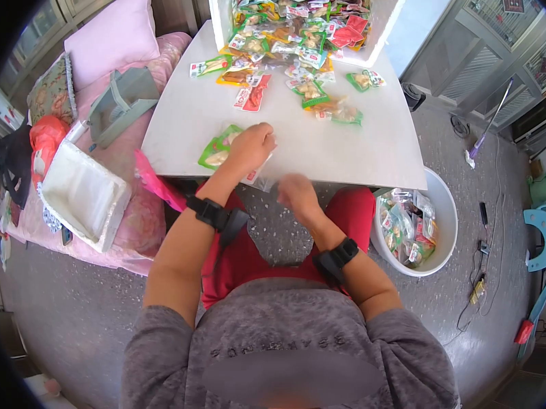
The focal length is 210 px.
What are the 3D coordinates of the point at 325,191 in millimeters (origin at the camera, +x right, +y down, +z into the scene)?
(241, -62, 945)

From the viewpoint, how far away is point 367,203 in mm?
496

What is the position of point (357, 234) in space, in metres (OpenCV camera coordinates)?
(0.203, 0.074, 0.471)

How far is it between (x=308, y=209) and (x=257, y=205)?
570mm

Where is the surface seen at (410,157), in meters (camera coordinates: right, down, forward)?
(0.378, -0.133, 0.478)

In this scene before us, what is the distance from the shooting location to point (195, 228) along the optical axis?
29.7 centimetres

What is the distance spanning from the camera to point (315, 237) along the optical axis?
378 mm

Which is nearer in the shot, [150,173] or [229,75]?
[150,173]

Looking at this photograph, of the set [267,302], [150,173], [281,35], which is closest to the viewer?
[267,302]

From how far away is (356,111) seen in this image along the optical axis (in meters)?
0.485

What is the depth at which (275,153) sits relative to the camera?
1.538 ft

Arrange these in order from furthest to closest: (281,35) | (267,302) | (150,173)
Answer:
1. (281,35)
2. (150,173)
3. (267,302)

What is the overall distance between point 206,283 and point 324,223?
300 mm

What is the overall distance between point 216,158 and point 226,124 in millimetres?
119

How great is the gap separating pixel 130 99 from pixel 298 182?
67.3 cm

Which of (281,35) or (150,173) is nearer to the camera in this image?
(150,173)

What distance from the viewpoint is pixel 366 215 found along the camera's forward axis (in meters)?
0.490

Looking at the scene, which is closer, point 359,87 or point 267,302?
point 267,302

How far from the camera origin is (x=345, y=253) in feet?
1.147

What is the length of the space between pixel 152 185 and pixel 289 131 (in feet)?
1.206

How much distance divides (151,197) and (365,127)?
671mm

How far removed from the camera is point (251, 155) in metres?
0.344

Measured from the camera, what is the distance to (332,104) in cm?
48.7
